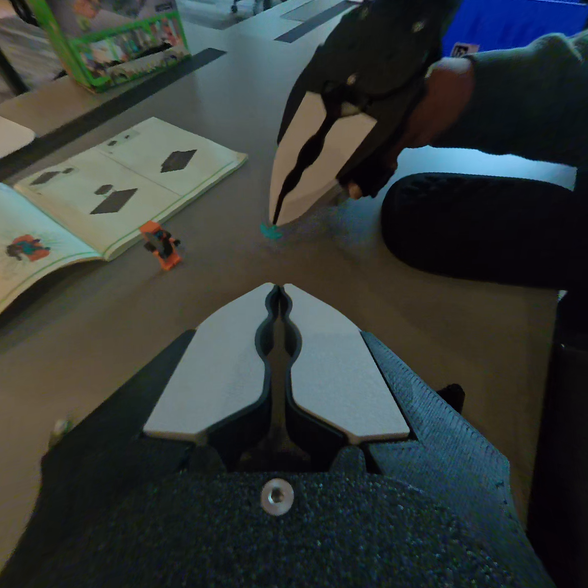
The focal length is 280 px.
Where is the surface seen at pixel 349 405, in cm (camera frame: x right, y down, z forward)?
(1.4, 2.9, 7.0)

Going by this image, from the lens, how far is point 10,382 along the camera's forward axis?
18.7 cm

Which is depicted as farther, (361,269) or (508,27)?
(508,27)

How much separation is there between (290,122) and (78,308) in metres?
0.23

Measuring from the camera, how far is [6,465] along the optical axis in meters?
0.16

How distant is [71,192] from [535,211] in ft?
1.52

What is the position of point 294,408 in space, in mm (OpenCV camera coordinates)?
(0, 29, 69)

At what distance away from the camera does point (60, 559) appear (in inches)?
1.49

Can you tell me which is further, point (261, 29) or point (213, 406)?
point (261, 29)

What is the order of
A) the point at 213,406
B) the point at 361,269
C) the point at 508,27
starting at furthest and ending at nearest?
1. the point at 508,27
2. the point at 361,269
3. the point at 213,406

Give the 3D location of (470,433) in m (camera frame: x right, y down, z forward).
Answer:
(0.041, 0.033, 0.065)

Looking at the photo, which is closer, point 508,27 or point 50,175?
point 50,175

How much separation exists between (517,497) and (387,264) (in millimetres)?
176

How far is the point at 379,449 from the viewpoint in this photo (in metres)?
0.06

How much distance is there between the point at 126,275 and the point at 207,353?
20.4 centimetres

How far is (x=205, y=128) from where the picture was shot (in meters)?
0.38

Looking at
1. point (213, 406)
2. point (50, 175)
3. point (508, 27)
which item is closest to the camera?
point (213, 406)

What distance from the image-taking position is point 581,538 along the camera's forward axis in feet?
0.45

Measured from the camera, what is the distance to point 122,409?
6.5cm

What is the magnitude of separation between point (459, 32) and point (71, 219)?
651 mm

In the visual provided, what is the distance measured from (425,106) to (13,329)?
359mm

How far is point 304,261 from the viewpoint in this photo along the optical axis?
0.26 m

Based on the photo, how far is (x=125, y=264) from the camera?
25.0 centimetres
